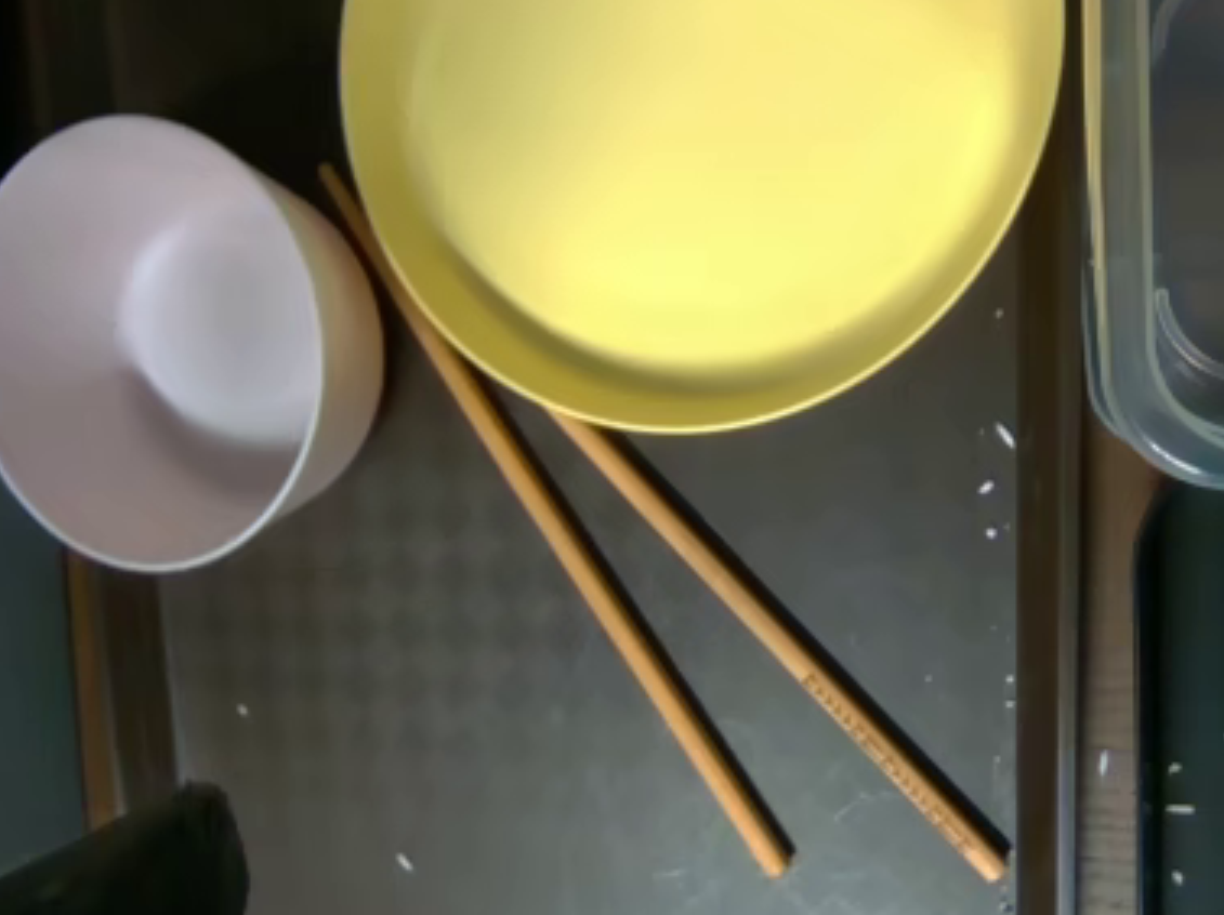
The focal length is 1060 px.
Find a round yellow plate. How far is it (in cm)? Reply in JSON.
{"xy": [696, 115], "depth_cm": 27.6}
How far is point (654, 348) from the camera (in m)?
0.287
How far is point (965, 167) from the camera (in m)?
0.258
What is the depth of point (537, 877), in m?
0.319
